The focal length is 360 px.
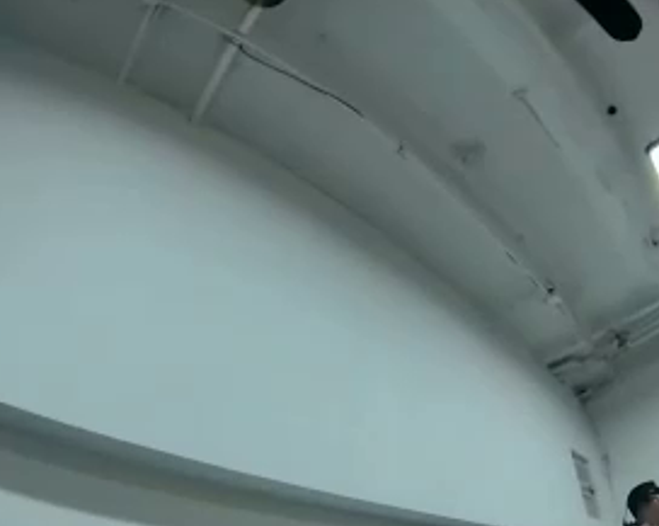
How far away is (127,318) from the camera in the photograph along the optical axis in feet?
3.049

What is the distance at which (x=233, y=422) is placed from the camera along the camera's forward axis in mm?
887

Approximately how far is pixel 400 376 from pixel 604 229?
1.956m

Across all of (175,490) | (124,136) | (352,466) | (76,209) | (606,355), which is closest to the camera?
(175,490)

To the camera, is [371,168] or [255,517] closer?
[255,517]

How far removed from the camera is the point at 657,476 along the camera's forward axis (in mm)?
2048

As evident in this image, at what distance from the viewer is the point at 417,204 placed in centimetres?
213.6

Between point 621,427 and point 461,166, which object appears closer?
point 461,166

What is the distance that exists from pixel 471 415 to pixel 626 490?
7.551 feet

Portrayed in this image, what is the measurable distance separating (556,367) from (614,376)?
0.810m

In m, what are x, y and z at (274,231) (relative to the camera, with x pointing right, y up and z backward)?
(-0.226, 0.135, -1.599)

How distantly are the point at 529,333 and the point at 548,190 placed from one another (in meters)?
1.128

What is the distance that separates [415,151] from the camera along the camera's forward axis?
197.0 cm

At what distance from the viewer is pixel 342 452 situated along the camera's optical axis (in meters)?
1.016

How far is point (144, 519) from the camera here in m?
0.706

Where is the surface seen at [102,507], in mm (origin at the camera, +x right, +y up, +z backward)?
(-577, -541, -676)

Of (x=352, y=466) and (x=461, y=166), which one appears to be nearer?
(x=352, y=466)

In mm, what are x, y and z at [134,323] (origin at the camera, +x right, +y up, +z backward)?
(-525, -134, -933)

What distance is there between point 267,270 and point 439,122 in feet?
4.328

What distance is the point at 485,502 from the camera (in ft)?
4.029

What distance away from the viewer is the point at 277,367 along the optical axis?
1.109 m

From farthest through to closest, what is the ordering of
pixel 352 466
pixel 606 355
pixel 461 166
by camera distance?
pixel 606 355
pixel 461 166
pixel 352 466

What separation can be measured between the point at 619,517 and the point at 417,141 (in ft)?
11.067
